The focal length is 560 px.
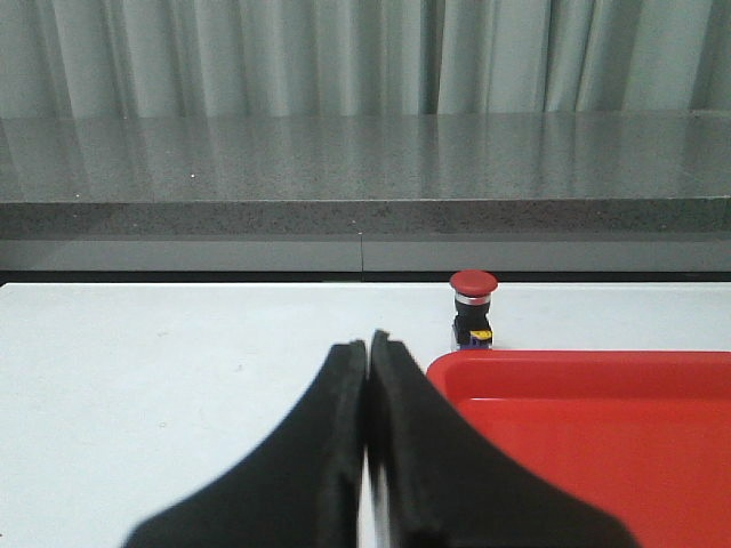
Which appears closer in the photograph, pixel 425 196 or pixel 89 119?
pixel 425 196

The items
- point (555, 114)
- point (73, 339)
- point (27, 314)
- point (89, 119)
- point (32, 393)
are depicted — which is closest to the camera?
point (32, 393)

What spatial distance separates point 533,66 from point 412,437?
46.17 inches

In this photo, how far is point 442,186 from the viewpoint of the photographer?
65.4cm

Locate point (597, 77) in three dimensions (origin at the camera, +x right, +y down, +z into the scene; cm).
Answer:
(47.1, -34.9, 114.7)

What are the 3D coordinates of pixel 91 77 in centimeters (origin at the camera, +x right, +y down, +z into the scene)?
(-57.8, -36.1, 118.9)

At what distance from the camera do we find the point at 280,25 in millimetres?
1134

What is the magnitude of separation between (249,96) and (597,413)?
1.025 m

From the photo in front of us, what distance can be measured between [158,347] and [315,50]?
84.4cm

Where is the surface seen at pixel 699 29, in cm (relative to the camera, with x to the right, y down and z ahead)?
(64.6, -42.6, 109.3)

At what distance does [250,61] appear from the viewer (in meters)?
1.200

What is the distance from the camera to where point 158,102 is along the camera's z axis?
3.943ft

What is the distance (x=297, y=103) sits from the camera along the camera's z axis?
3.973ft

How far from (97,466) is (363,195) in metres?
0.367

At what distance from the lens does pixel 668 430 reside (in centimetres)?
39.8

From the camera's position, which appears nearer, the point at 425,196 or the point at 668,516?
the point at 668,516

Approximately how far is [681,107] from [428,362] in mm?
974

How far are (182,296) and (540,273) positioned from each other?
0.402 meters

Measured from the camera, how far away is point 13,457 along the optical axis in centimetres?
39.3

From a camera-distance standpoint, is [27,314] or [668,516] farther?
[27,314]

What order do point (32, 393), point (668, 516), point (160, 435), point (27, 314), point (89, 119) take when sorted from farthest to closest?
point (89, 119) > point (27, 314) > point (32, 393) > point (160, 435) > point (668, 516)

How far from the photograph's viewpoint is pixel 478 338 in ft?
1.513

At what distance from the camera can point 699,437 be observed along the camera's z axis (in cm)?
39.1
